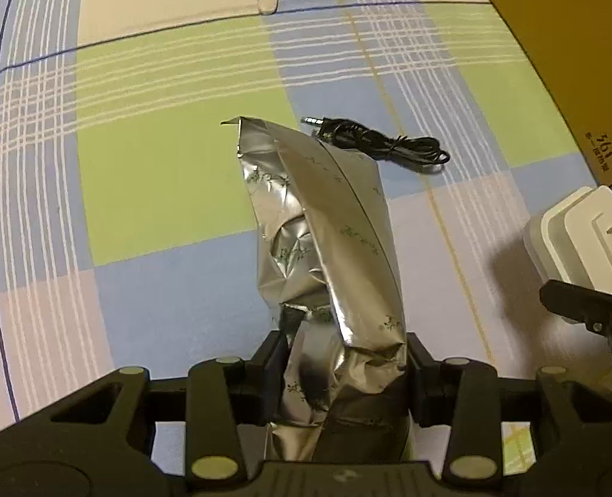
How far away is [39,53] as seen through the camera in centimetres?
26.8

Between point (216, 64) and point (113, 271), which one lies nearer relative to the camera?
point (113, 271)

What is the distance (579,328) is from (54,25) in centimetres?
46.6

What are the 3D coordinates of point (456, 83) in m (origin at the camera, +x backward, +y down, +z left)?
(-0.318, -0.131, -0.117)

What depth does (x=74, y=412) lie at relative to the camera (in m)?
0.080

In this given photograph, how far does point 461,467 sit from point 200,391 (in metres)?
0.055

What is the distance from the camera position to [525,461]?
23.6 centimetres

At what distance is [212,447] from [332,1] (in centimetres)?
34.7

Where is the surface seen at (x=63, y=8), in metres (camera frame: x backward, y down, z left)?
(-0.281, -0.190, 0.202)

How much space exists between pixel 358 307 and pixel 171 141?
0.654 ft

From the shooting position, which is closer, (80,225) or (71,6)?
(80,225)

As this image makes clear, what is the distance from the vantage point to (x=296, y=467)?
6.3 centimetres

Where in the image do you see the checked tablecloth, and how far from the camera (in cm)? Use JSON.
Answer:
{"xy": [116, 190], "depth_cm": 25.3}

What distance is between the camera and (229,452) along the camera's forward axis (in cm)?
6.8

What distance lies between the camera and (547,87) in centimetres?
33.4

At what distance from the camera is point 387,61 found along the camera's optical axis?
1.027 ft

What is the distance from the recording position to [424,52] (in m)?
0.322

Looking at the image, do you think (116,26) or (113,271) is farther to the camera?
(116,26)
